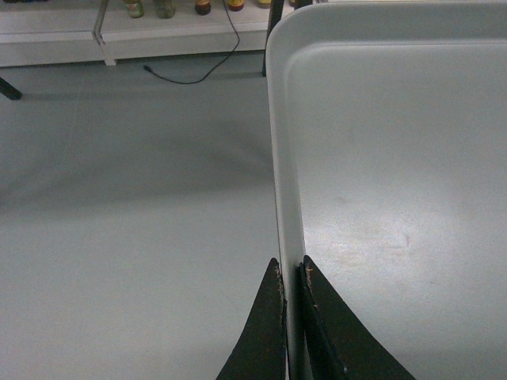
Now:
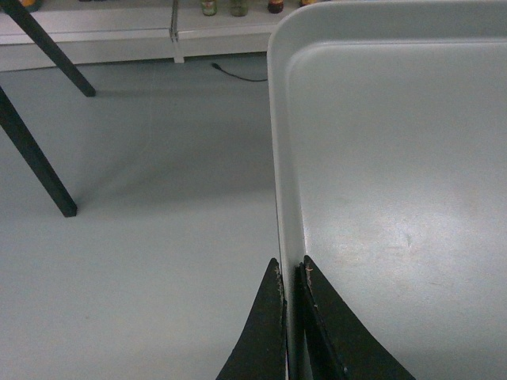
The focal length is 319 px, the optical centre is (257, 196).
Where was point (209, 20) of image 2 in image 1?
[137, 22]
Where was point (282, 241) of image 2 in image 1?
on the gripper
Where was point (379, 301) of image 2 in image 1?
moved
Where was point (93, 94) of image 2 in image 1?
[19, 97]
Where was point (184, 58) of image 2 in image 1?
[115, 60]
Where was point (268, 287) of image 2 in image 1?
on the gripper
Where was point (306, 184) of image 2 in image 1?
moved
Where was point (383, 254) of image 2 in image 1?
moved
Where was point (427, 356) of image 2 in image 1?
moved
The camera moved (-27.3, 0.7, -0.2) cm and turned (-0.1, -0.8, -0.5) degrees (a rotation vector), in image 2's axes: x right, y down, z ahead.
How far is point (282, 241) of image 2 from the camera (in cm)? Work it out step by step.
Same point in image 1: it moves with the camera, so can't triangulate
Estimated depth: about 10.4 cm
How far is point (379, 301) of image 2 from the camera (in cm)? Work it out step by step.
Same point in image 1: it moved, so can't triangulate
Estimated depth: about 9.6 cm
